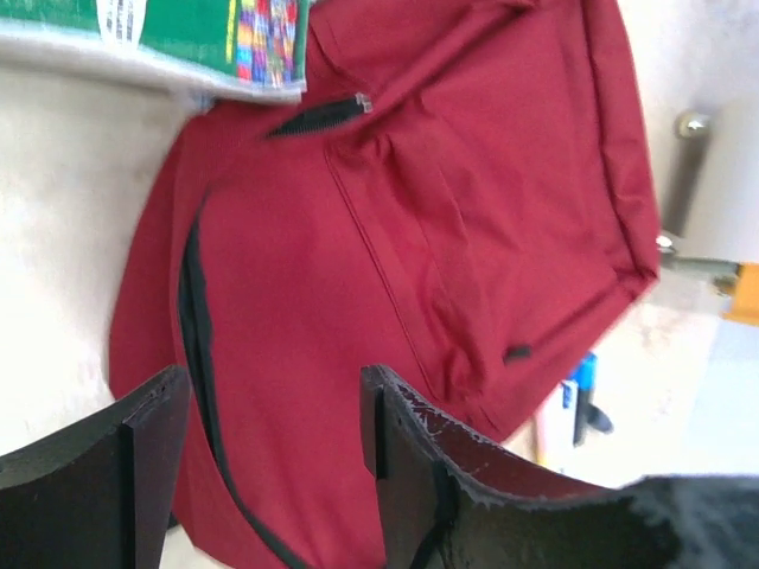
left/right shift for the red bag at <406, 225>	right: 0.071 m
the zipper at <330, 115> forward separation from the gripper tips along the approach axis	0.159 m
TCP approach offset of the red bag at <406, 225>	0.171 m
